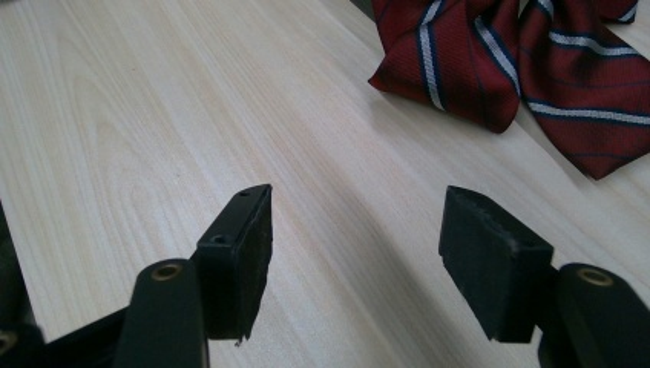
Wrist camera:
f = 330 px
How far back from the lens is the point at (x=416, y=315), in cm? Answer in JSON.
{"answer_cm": 13.7}
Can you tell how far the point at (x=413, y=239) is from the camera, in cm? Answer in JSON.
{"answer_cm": 14.6}
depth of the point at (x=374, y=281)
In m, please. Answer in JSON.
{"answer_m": 0.143}
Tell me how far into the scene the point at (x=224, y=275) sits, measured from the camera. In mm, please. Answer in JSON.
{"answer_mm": 68}
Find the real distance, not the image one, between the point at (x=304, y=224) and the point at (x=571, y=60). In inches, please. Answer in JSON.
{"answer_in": 5.7}
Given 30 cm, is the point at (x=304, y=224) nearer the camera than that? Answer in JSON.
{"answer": true}
